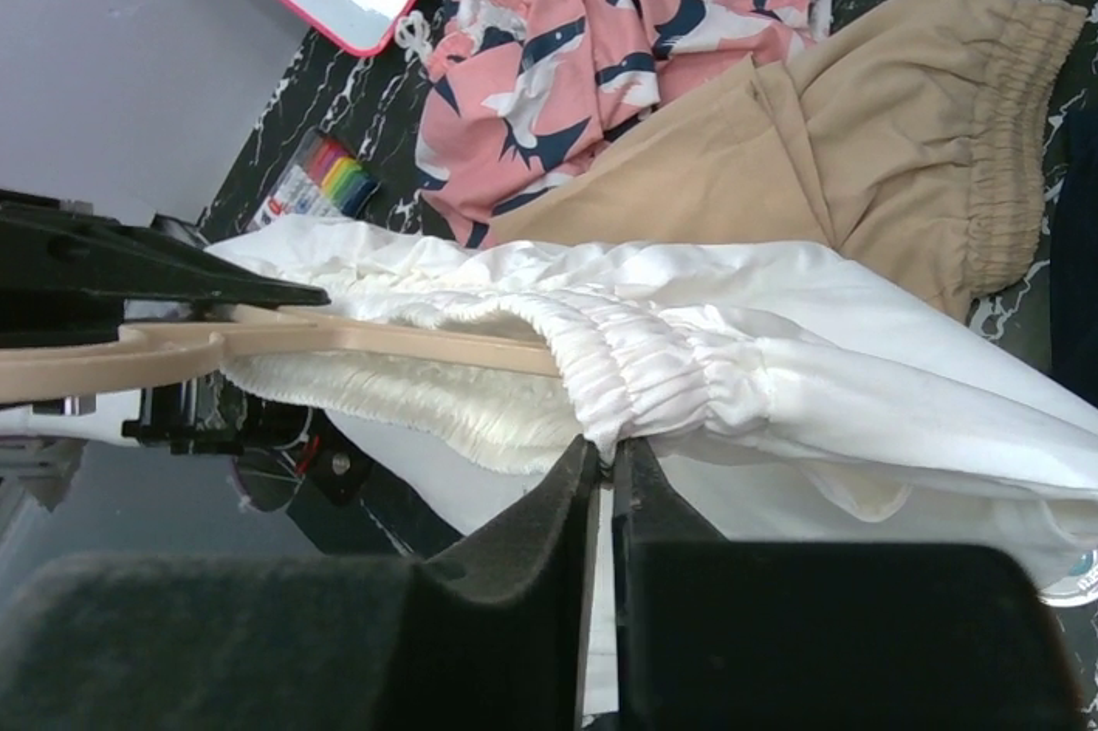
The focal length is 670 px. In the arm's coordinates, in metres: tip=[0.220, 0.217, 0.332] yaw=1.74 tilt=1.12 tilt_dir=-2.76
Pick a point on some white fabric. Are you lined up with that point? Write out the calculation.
White fabric: at (844, 422)
Spot straight below the gripper: (824, 482)
Offset right in the image: about 0.051 m
Offset up in the image: about 0.003 m
Image right, in the arm's axes = (cos(yaw), sin(yaw)) = (cos(1.74), sin(1.74)) = (-0.168, 0.986)
Image up, in the arm's axes = (-sin(yaw), cos(yaw)) = (-0.986, -0.168)
Move = offset right * image right + offset up * image up = 0.051 * (-0.168, 0.986) + 0.003 * (-0.986, -0.168) = (-0.012, 0.050) m
Goal = tip + move = (0.220, 0.217) + (-0.012, 0.050) = (0.208, 0.267) m
Distance to move = sqrt((-0.012)^2 + 0.050^2) = 0.051 m
Lined up (within 0.02 m)? 0.051 >= 0.02, so no
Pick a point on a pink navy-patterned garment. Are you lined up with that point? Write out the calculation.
Pink navy-patterned garment: at (556, 61)
Spot straight below the gripper: (824, 482)
Offset right in the image: about -0.159 m
Offset up in the image: about 0.303 m
Image right, in the arm's axes = (cos(yaw), sin(yaw)) = (cos(1.74), sin(1.74)) = (-0.168, 0.986)
Image up, in the arm's axes = (-sin(yaw), cos(yaw)) = (-0.986, -0.168)
Move = offset right * image right + offset up * image up = -0.159 * (-0.168, 0.986) + 0.303 * (-0.986, -0.168) = (-0.272, -0.208) m
Goal = tip + move = (0.220, 0.217) + (-0.272, -0.208) = (-0.052, 0.009) m
Distance to move = sqrt((-0.272)^2 + (-0.208)^2) = 0.342 m
Lined up (within 0.02 m)? 0.342 >= 0.02, so no
